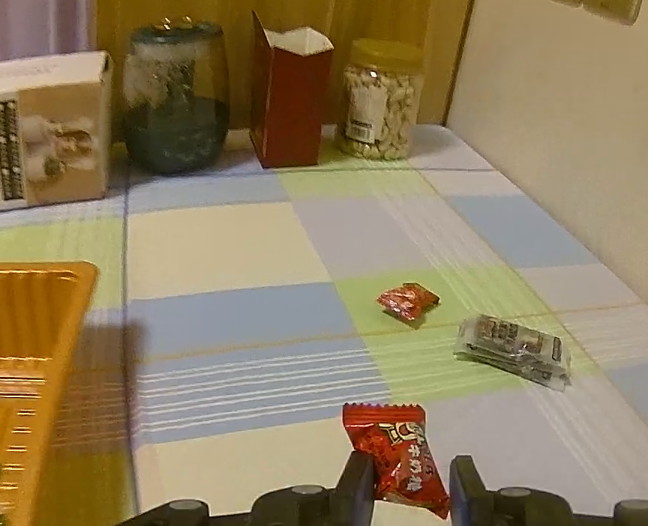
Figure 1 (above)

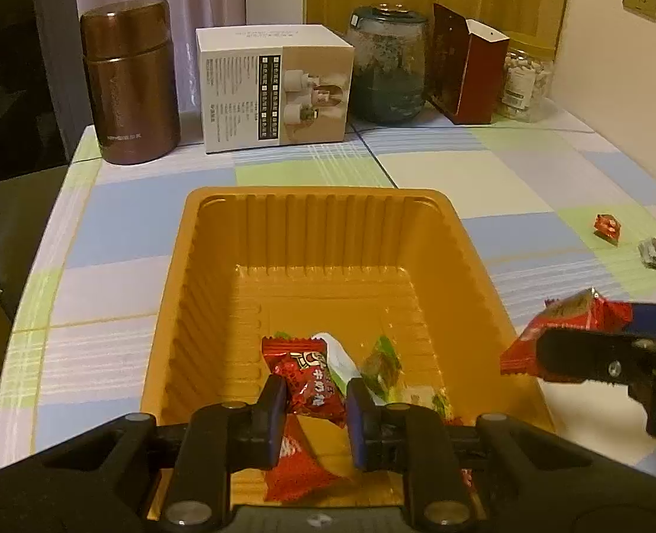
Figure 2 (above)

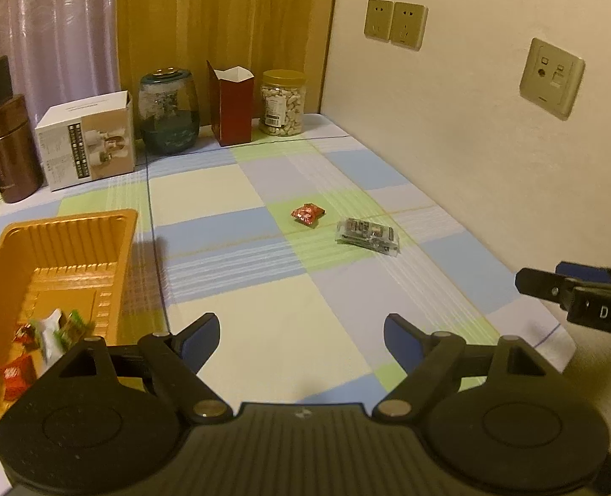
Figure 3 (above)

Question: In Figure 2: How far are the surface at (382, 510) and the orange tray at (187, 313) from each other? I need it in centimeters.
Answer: 22.3 cm

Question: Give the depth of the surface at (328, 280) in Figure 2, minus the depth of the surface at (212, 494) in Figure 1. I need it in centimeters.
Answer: 7.6 cm

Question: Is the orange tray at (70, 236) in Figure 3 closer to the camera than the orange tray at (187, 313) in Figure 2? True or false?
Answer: false

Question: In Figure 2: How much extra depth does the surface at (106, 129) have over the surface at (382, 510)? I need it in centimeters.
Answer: 41.3 cm

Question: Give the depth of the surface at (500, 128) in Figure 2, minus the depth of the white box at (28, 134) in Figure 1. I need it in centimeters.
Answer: 13.1 cm

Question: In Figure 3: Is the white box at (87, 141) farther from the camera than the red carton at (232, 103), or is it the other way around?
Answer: the red carton

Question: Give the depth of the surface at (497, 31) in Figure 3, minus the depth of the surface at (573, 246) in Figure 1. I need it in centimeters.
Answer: -25.0 cm

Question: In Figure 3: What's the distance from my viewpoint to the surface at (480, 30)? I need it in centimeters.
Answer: 33.9 cm

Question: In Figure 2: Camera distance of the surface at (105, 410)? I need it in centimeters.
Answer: 26.1 cm

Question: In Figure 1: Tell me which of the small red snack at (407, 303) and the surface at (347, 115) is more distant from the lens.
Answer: the surface at (347, 115)

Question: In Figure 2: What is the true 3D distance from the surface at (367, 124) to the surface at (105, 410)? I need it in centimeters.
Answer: 50.1 cm

